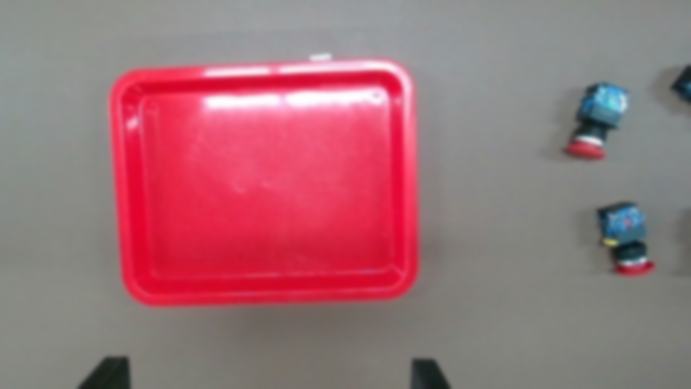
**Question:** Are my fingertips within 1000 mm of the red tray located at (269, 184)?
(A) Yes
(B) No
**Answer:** (A)

